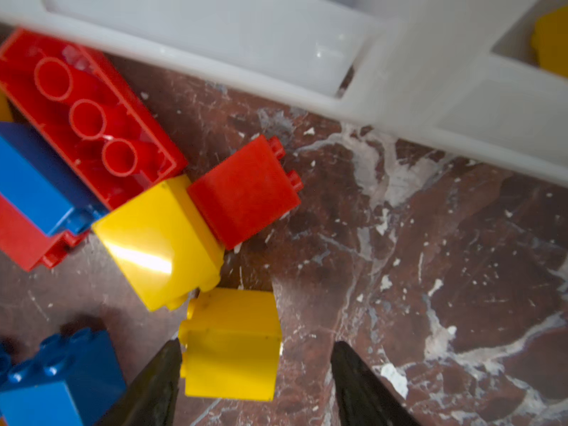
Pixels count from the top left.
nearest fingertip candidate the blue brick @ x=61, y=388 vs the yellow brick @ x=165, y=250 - The yellow brick.
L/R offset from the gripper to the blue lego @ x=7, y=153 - 81 mm to the left.
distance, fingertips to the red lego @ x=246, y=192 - 59 mm.
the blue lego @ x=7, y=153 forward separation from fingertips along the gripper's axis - 20 mm.
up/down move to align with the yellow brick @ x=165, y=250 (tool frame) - 36 mm up.
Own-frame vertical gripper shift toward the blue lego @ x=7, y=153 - Up.
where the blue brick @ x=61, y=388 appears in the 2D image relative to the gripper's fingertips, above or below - Below.
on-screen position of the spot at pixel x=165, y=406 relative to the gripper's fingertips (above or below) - Below.
